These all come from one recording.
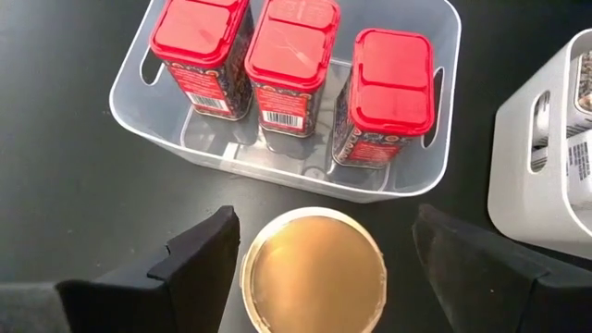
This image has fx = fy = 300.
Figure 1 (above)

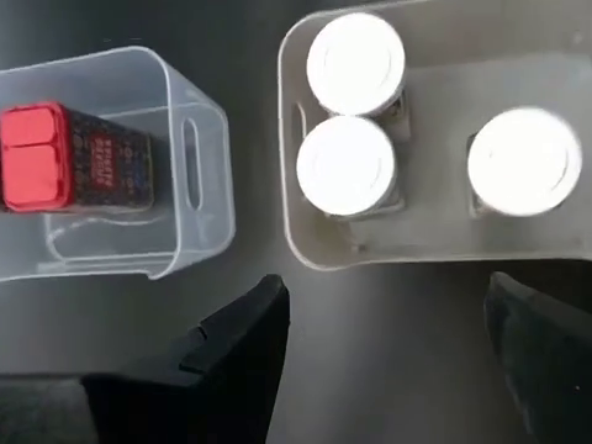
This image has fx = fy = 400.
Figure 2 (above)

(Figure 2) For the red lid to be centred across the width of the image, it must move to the right.
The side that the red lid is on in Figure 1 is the right.
